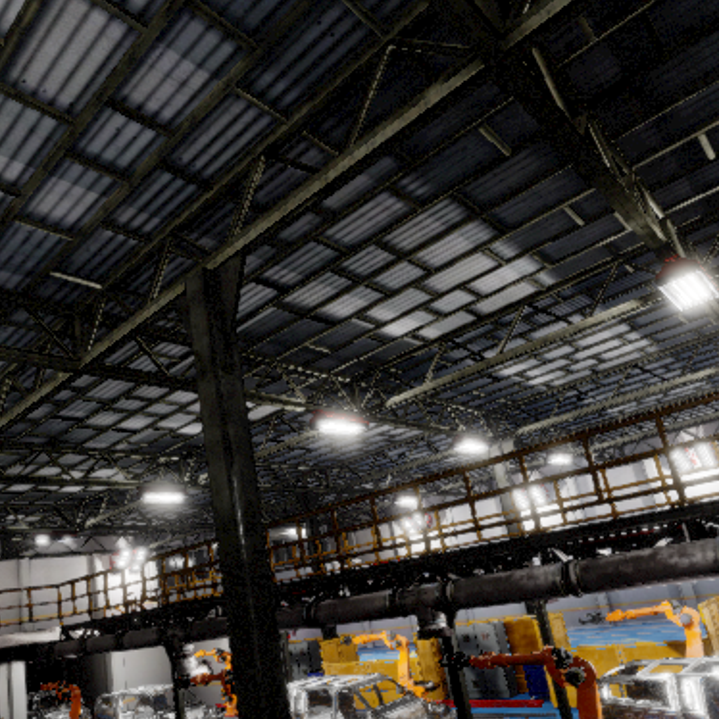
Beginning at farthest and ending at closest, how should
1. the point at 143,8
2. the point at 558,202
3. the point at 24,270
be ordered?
the point at 558,202
the point at 24,270
the point at 143,8

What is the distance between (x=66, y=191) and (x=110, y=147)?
0.99 metres

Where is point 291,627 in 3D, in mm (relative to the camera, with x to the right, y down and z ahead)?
(-1376, 5365, 11516)

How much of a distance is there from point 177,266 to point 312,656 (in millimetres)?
18268

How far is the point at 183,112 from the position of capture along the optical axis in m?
7.17

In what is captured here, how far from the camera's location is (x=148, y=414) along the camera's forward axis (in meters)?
15.8

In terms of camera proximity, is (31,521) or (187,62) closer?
(187,62)

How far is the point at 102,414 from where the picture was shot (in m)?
15.2

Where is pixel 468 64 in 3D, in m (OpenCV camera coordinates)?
(0.92, -2.58, 6.13)

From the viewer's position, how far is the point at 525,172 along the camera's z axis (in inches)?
380

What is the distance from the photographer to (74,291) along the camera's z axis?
32.4 ft

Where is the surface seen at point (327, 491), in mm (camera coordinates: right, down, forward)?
(-1427, 5688, 25459)

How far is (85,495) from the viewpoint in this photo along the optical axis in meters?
23.1

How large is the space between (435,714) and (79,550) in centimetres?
2516

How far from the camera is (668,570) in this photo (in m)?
7.92

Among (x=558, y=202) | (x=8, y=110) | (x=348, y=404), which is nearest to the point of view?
(x=8, y=110)

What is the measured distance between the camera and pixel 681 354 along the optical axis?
2009 cm

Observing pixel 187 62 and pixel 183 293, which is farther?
pixel 183 293

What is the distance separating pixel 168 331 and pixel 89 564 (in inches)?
989

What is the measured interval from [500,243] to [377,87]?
5.03 metres

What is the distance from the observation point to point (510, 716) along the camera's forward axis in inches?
563

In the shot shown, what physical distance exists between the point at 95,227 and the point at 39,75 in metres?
2.52

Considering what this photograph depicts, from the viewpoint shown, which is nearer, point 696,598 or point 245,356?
point 245,356
